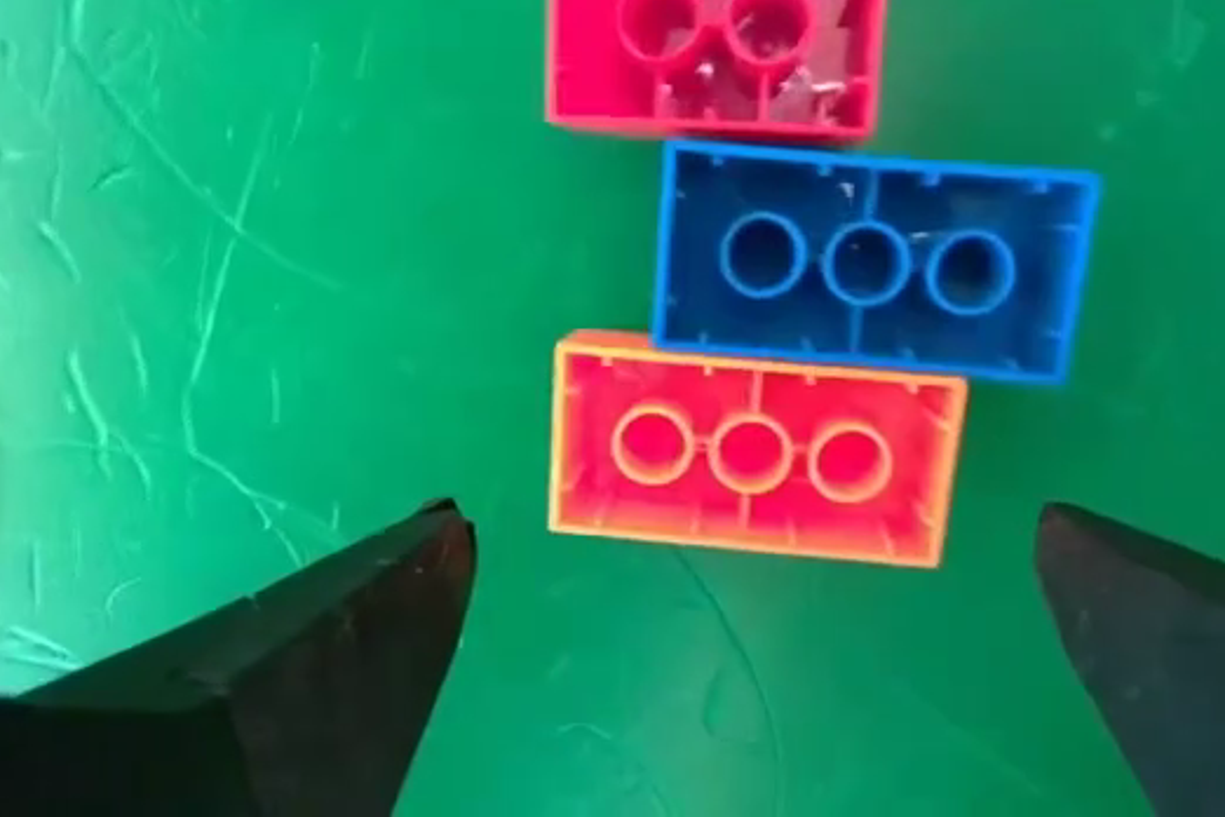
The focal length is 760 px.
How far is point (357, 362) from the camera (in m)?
0.154
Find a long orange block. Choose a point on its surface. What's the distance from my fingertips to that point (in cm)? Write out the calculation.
Where the fingertips would meet: pixel (762, 534), depth ≈ 11.0 cm
Long orange block: pixel (719, 451), depth ≈ 13.6 cm
Ahead = object depth - fingertip depth = 13.6 - 11.0 = 2.6 cm
Right of the fingertips ≈ -0.5 cm
Down from the fingertips ≈ -1.0 cm
Straight-line distance = sqrt(ahead^2 + right^2 + down^2) = sqrt(2.6^2 + (-0.5)^2 + (-1.0)^2) = 2.8 cm
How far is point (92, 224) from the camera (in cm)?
15.0
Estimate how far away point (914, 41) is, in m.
0.136
